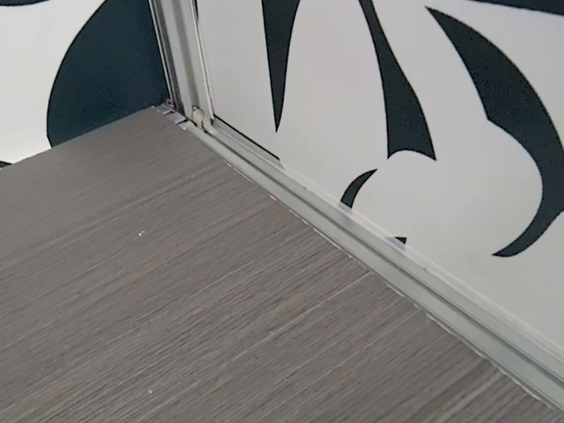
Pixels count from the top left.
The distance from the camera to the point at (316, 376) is 27.2 cm.
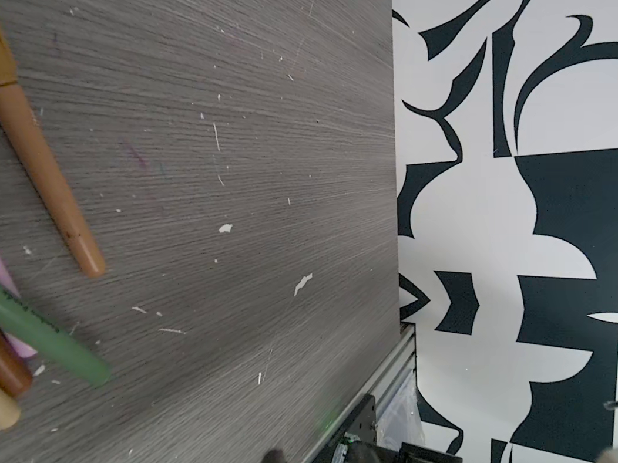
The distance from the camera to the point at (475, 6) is 57.8 cm.
